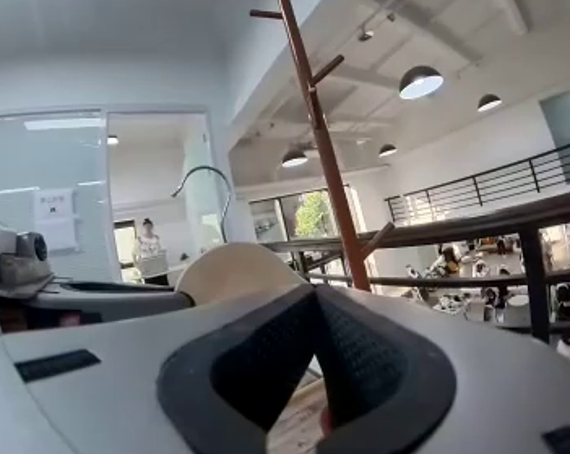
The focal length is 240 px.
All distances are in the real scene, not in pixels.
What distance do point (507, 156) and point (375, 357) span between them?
6.187 meters

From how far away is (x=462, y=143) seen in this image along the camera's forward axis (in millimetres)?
4617

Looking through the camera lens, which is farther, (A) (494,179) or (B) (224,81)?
(A) (494,179)

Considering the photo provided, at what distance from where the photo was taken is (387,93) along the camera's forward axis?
14.521 feet

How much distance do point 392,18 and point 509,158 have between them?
410.5 centimetres

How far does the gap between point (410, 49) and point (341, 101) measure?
5.774 ft

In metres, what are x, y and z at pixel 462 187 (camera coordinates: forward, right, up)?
(4.977, 4.255, 0.780)

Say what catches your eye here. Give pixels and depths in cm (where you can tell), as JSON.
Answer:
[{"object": "coat rack", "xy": [323, 146], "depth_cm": 47.1}, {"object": "hanger", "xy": [218, 269]}]

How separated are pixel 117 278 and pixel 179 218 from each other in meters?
2.121

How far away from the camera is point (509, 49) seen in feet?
9.131

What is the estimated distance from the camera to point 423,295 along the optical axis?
5546 millimetres

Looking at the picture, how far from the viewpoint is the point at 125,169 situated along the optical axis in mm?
3469

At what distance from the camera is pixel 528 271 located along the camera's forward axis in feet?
1.807

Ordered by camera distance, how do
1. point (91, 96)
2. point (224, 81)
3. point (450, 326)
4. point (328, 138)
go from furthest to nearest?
point (224, 81) > point (91, 96) > point (328, 138) > point (450, 326)

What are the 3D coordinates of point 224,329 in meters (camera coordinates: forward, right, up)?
(0.084, -0.020, -0.035)

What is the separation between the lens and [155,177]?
144.78 inches

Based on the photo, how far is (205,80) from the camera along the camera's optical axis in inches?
85.08

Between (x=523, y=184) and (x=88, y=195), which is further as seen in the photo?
(x=523, y=184)
